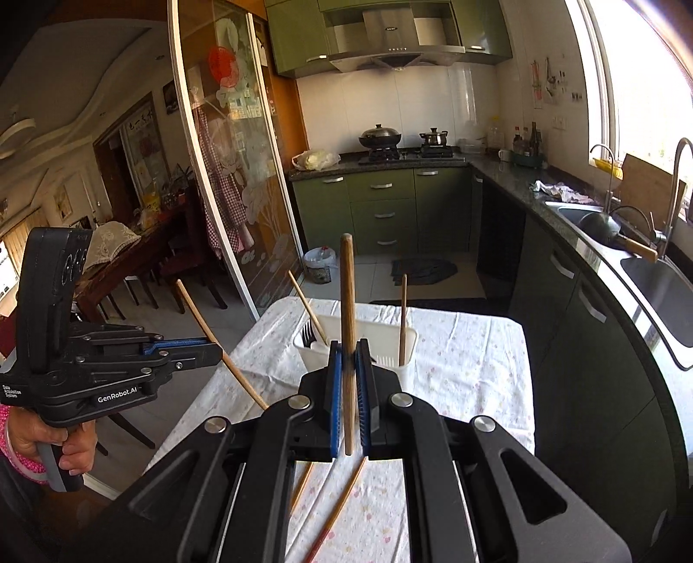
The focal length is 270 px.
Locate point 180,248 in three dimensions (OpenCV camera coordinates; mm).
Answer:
(-1585, -361, 2222)

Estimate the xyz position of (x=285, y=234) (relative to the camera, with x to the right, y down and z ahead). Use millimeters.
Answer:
(-415, -363, 1843)

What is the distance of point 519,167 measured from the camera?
4.274 feet

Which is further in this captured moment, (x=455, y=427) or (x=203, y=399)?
(x=203, y=399)

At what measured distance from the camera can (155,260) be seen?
81.07 inches

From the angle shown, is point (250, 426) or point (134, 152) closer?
point (250, 426)

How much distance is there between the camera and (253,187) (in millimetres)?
1411

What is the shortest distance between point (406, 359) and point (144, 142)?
151.92 inches

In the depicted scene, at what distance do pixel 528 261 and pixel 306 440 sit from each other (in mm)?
1064

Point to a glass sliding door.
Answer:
[225, 173]

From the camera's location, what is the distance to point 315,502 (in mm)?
270

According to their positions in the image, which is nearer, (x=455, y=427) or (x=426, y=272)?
(x=455, y=427)

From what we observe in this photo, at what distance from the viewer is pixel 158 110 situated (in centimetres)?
200.7

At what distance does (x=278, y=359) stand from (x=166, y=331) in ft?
6.091

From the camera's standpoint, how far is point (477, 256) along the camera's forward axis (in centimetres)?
163.7

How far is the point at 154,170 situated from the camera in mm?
2548

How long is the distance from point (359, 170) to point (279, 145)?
23.66 inches

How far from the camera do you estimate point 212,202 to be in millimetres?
1041
